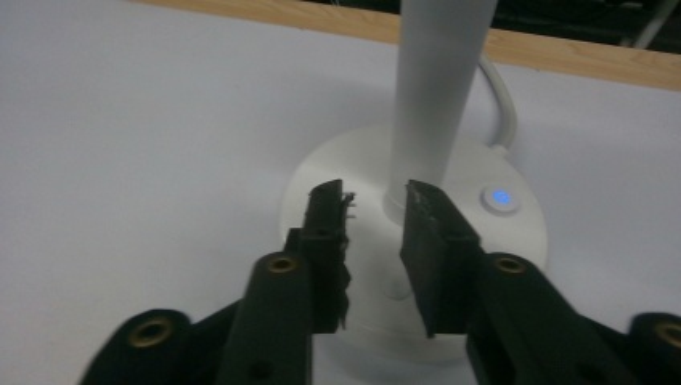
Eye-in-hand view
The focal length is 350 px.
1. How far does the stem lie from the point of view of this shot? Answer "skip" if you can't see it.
Around 104 millimeters.
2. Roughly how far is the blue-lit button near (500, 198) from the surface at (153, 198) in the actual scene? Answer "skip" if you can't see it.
Around 185 millimeters.
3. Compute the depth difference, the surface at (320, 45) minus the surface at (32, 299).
Around 140 millimeters.
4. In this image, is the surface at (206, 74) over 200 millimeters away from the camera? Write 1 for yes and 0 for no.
1
